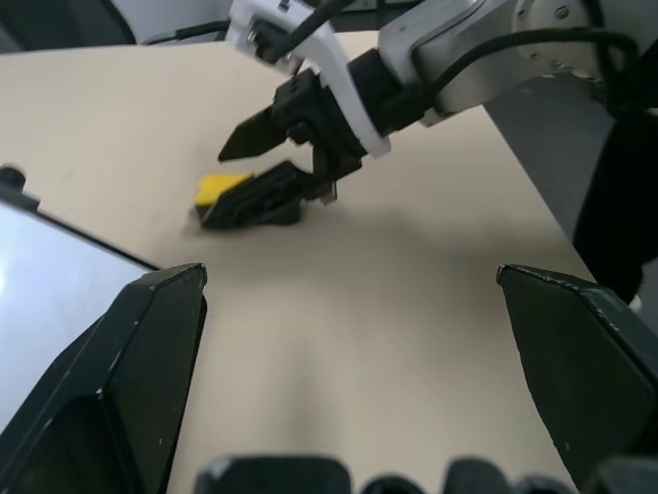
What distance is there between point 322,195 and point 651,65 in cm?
18.6

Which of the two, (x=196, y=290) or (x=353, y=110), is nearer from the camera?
(x=196, y=290)

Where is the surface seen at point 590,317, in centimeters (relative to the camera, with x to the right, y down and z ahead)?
(4.1, 1.1, 7.1)

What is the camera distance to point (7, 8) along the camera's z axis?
0.85m

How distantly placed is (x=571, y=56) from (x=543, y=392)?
0.656ft

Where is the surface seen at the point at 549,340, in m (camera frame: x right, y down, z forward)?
(0.041, 0.017, 0.084)

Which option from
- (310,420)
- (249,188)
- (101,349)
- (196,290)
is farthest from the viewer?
(249,188)

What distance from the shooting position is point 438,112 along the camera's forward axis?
0.26m

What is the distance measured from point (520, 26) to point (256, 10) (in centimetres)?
12.7

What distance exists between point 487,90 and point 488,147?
0.15 meters

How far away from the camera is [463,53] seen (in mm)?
226

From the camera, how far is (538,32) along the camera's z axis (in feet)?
0.68

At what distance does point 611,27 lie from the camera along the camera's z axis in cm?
20.5

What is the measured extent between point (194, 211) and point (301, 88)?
0.453ft

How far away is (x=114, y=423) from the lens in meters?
0.06

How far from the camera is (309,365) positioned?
237 mm

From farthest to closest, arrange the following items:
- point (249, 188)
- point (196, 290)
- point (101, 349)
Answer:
point (249, 188) → point (196, 290) → point (101, 349)

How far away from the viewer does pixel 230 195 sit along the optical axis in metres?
0.30

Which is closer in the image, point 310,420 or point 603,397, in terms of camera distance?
point 603,397

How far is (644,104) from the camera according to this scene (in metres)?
0.23

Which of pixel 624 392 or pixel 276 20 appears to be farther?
pixel 276 20

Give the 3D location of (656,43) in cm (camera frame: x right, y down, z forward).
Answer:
(15.1, -9.4, 20.8)
